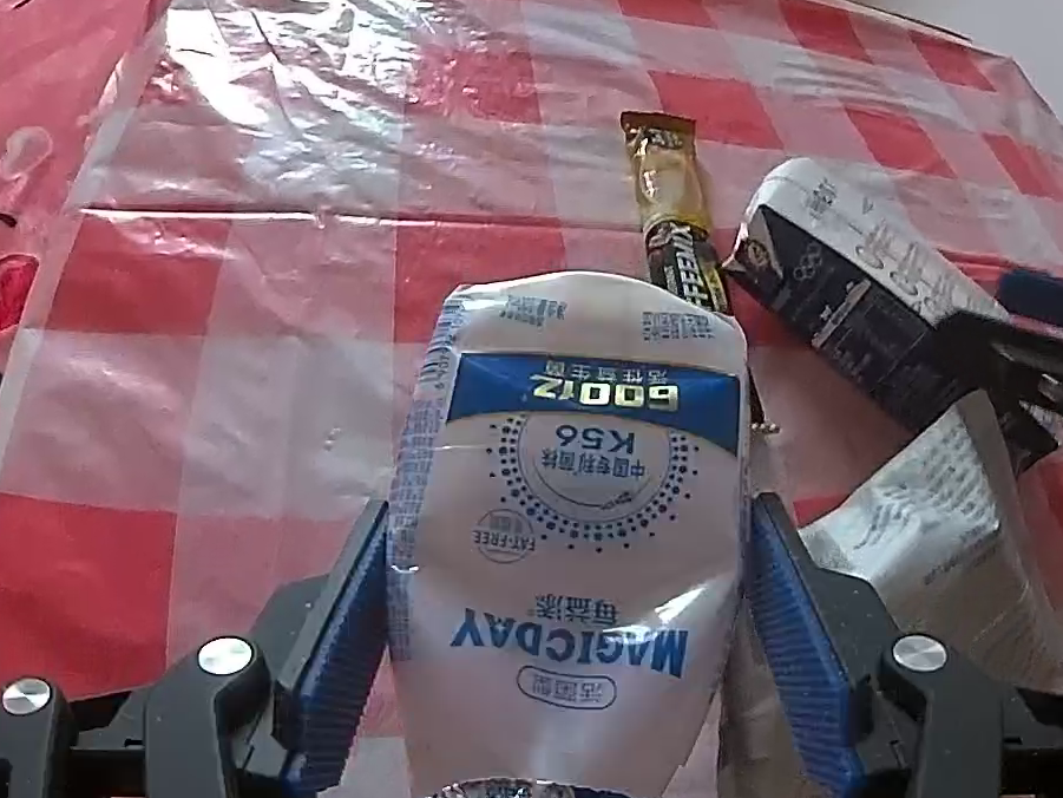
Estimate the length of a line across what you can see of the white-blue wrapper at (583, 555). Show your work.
Actual span ~ 5.3 cm
Opposite edges: (391, 537), (740, 571)
Span in pixels = sqrt((740 - 391)**2 + (571 - 537)**2) = 351 px
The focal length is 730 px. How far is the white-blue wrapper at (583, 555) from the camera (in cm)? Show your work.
Depth = focal length * actual span / span in pixels = 730 * 5.3 / 351 = 11.0 cm
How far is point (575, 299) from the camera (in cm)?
12.5
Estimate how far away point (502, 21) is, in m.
0.335
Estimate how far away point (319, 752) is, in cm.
7.0
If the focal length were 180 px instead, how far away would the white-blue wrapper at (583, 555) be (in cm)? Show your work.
Depth = focal length * actual span / span in pixels = 180 * 5.3 / 351 = 2.7 cm
